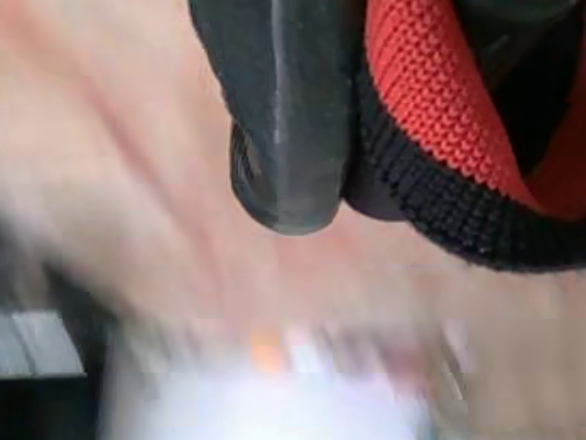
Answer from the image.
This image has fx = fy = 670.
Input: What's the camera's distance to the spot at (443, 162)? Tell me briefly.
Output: Roughly 6cm.
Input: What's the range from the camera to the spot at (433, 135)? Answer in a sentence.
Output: The camera is 6cm from the spot at (433, 135).
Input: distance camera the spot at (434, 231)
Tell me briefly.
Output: Roughly 6cm from the viewpoint.
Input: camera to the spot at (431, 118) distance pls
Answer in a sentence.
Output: The spot at (431, 118) sits about 6cm away.
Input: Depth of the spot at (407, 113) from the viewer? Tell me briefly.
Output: 6cm, roughly.
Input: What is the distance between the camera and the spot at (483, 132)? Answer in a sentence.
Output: The camera is 6cm from the spot at (483, 132).
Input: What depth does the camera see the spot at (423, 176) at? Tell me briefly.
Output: About 6cm from the camera.
